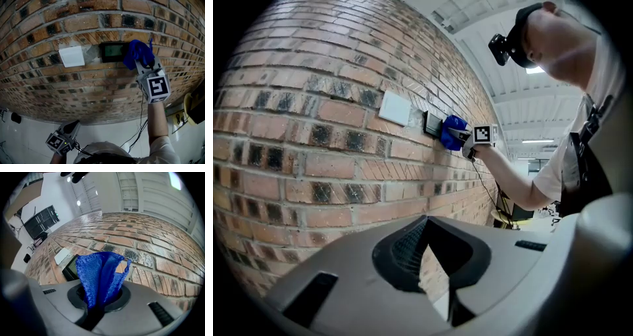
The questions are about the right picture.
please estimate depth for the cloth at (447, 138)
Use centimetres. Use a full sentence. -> The distance between the lens and the cloth at (447, 138) is 40.8 cm.
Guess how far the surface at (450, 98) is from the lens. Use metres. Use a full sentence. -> In camera coordinates, the surface at (450, 98) has a depth of 0.458 m.
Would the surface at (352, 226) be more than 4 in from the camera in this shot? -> Yes.
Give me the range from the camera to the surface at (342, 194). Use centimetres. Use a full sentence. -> The range from the camera to the surface at (342, 194) is 18.6 cm.
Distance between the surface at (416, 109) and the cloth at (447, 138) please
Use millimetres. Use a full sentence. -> The straight-line distance between the surface at (416, 109) and the cloth at (447, 138) is 177 mm.
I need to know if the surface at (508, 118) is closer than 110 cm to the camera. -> No.
